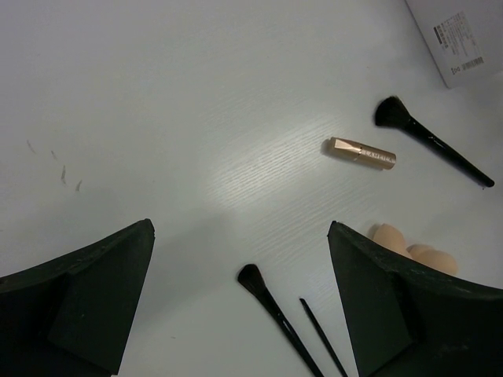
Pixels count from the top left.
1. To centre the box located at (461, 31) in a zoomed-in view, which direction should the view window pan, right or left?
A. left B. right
B
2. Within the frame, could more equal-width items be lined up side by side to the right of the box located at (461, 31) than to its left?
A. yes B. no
B
